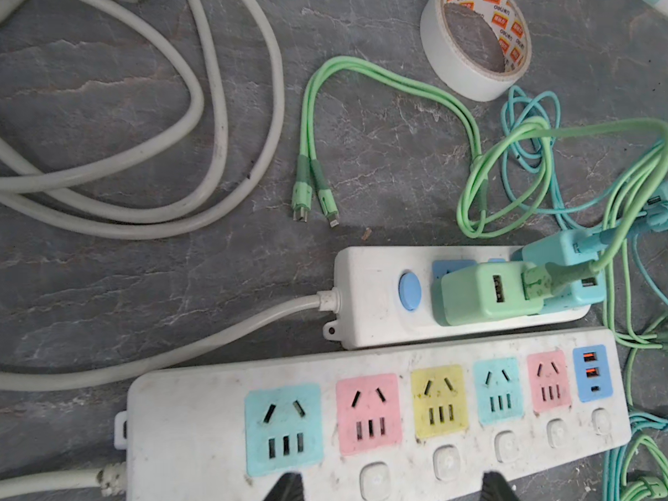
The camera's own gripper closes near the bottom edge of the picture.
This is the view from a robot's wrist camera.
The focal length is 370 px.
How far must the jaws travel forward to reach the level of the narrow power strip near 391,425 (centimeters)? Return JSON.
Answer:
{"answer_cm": 7.6}
